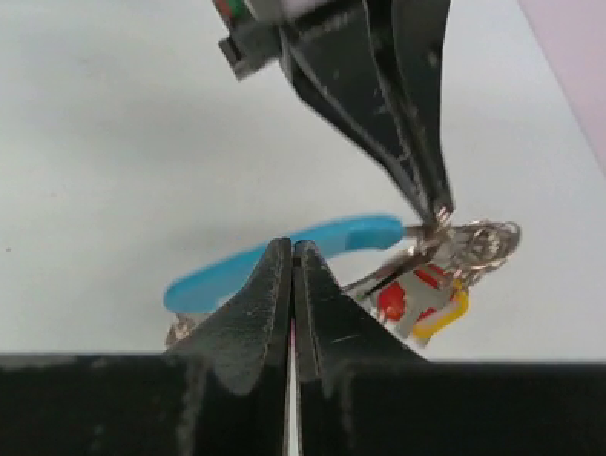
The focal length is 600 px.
The estimated depth of the point at (534, 450) from the camera is 33 mm.
The vector from the point at (401, 54) to the point at (424, 36) has a length of 9 mm.
The point at (379, 100) and the point at (102, 347) sit about 281 mm from each other.
Comparing how far the point at (102, 347) and the point at (424, 36) are from the camera, the farther is the point at (102, 347).
The point at (11, 146) is at a depth of 414 mm.
distance from the point at (534, 450) to the point at (364, 126) is roughly 176 mm
The picture puts the point at (401, 54) at a depth of 181 mm.
The point at (364, 126) sits 202 mm from the camera.
